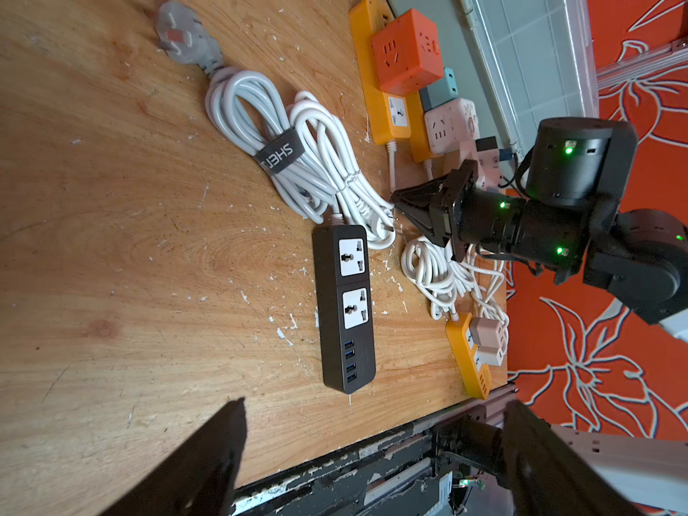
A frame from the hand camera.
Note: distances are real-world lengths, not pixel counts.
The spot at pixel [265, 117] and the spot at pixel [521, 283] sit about 725 millimetres from each other.
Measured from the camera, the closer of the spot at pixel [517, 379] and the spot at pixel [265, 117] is the spot at pixel [265, 117].
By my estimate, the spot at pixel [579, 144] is 200 millimetres from the camera.
